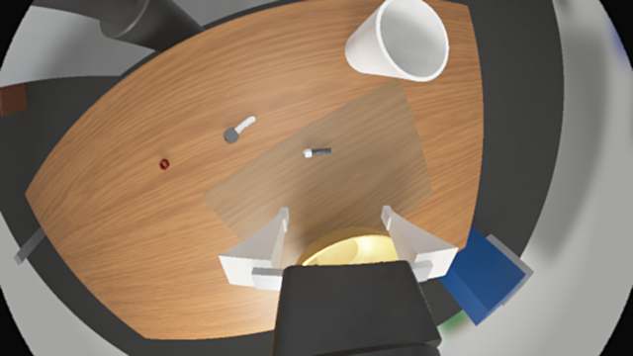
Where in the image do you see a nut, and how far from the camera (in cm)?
(161, 164), 21.7 cm

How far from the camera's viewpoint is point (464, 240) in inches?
17.55

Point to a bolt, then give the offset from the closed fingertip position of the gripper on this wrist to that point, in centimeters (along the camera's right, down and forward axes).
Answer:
(316, 151), offset (-1.7, -6.1, 8.1)

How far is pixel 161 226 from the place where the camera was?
0.253 meters

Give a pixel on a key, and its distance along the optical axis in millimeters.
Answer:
(236, 131), 227 millimeters

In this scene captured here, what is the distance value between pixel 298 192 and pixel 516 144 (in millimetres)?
2364

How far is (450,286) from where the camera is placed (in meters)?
1.277

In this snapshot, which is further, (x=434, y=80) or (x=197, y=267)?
(x=197, y=267)

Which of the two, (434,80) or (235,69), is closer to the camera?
(235,69)

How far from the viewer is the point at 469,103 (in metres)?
0.283

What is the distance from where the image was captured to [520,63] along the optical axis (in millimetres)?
1040

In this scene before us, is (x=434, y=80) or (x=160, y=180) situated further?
(x=434, y=80)

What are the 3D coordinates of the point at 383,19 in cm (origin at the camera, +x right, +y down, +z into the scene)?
(6.9, -16.4, 16.3)

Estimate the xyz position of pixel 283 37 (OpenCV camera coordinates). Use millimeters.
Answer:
(-38, -161, 197)

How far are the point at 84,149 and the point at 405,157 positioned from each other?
1.665ft

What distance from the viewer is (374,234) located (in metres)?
0.247

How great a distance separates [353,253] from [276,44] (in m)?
0.338

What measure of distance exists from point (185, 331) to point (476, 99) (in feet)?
2.839

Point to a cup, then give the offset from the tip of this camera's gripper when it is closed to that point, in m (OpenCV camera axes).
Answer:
(403, 42), offset (0.081, -0.181, 0.014)

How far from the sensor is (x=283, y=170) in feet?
0.860

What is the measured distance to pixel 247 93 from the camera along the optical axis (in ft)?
0.707
